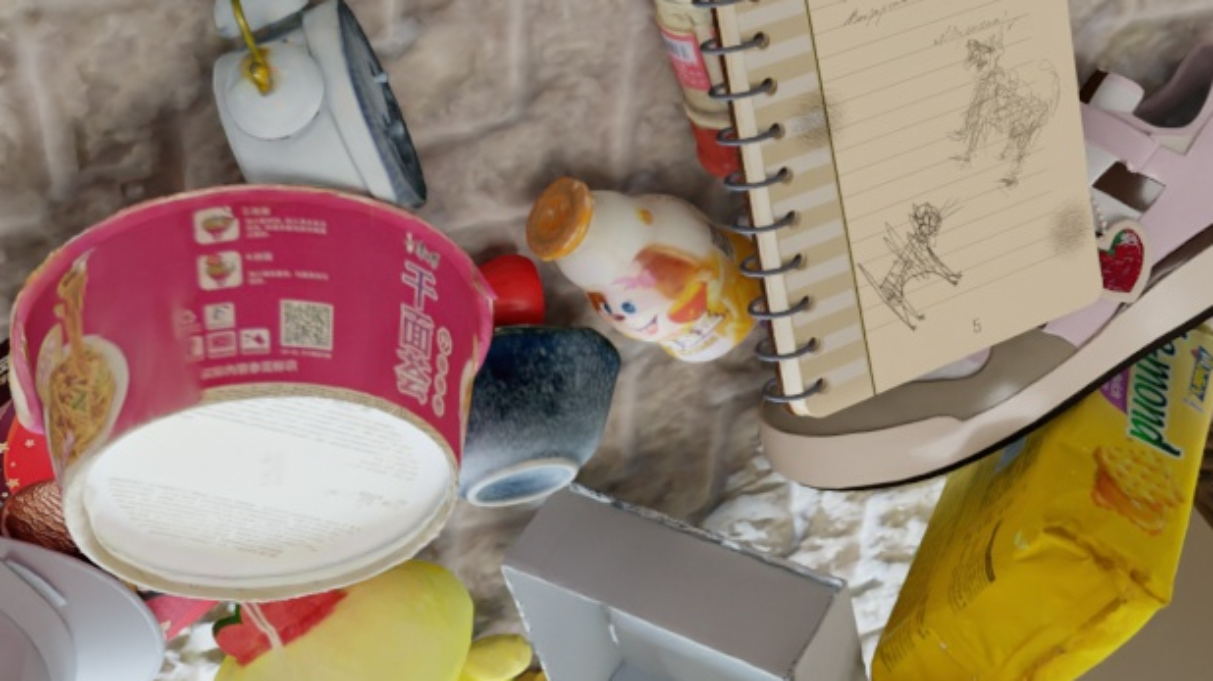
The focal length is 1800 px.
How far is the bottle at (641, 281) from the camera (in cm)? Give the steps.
Endpoints: (556, 179), (740, 345)
Actual size ~ 10.5 cm
Size in the image = sqrt((740 - 556)**2 + (345 - 179)**2) = 248 px
Distance = focal length * actual size / size in the image = 1800 * 10.5 / 248 = 76.2 cm
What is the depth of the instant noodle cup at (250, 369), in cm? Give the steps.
Endpoints: (10, 348), (489, 348)
Actual size ~ 17.5 cm
Size in the image = 489 - 10 = 479 px
Distance = focal length * actual size / size in the image = 1800 * 17.5 / 479 = 65.8 cm
